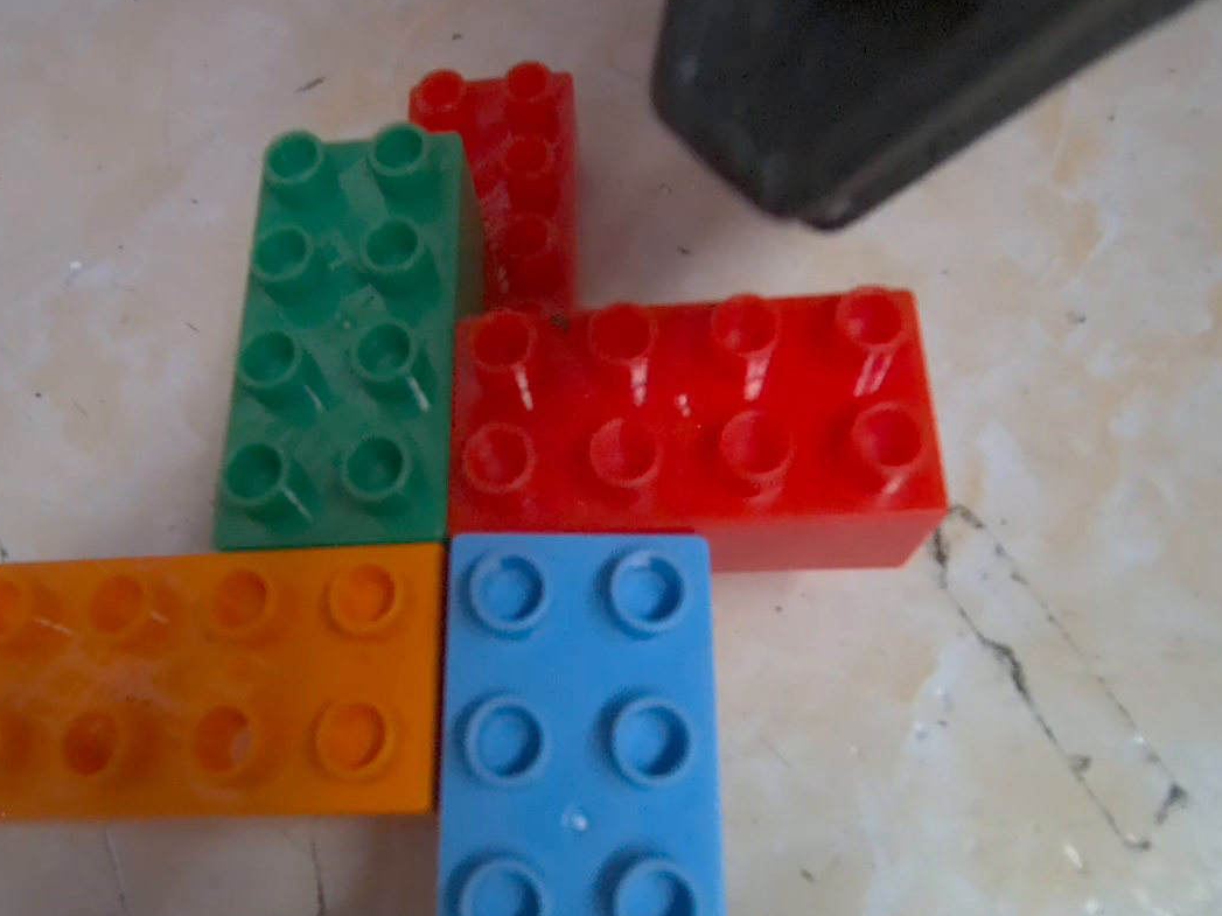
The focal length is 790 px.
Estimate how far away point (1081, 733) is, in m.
0.12
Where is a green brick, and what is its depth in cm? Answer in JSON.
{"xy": [365, 281], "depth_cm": 11.1}
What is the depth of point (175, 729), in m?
0.09
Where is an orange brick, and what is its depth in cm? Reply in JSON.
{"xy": [162, 685], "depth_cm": 9.5}
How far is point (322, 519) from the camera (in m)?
0.10
